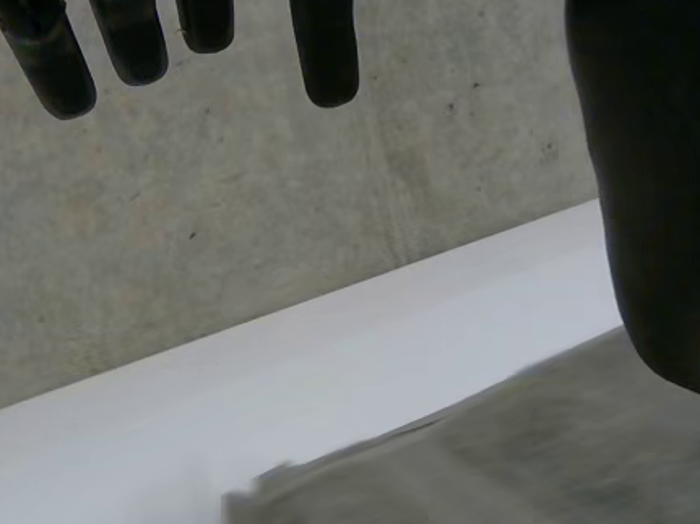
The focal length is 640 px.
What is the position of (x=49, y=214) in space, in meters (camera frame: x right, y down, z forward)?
(-0.292, -0.046, 0.606)

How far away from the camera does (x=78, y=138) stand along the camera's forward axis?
0.606 metres

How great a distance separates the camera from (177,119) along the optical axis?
64.9 centimetres

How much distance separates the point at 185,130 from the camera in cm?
65.6

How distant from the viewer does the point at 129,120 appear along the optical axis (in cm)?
62.6

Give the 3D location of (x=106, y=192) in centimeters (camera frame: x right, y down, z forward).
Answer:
(-24.4, -7.0, 62.8)

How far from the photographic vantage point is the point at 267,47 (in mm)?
681

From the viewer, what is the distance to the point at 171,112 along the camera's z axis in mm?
645

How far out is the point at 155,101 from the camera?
2.082ft

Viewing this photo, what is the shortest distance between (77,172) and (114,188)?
0.126ft

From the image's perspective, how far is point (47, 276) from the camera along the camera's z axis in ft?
2.017

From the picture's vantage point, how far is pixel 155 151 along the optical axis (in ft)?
2.112

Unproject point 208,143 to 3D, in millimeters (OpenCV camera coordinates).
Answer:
(-150, -126, 669)
